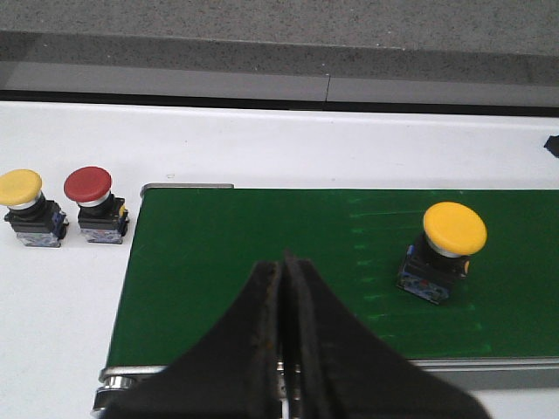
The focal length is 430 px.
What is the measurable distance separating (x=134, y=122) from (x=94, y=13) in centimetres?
12.7

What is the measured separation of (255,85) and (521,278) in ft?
1.149

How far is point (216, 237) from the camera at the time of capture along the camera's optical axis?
1.119ft

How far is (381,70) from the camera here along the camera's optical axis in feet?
1.649

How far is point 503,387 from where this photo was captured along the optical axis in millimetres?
341

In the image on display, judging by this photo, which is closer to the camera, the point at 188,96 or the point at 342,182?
the point at 342,182

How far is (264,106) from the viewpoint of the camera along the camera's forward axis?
1.805 ft

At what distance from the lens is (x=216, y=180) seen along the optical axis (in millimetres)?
468

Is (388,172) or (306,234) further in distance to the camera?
(388,172)

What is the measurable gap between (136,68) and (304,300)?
475 millimetres

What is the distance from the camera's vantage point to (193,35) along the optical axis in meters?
0.472

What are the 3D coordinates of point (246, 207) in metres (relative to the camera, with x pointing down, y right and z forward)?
(0.015, -0.028, 0.362)

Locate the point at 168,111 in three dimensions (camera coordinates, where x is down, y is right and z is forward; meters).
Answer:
(-0.098, -0.140, 0.536)

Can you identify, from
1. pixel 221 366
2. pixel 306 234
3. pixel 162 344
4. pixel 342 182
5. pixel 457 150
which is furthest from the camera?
pixel 457 150

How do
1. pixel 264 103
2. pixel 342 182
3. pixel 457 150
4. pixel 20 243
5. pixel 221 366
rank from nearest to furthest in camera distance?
pixel 221 366, pixel 20 243, pixel 342 182, pixel 457 150, pixel 264 103

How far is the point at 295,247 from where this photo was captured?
1.114 feet

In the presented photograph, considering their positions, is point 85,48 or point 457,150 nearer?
point 85,48

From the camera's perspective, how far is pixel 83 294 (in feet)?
1.228

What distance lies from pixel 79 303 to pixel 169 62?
0.277 meters

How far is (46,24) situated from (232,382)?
520mm

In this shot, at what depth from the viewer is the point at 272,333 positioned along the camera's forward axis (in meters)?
0.082

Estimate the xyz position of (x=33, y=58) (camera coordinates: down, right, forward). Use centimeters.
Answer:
(-15.0, -28.1, 49.3)

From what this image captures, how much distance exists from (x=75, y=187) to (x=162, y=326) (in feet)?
0.473
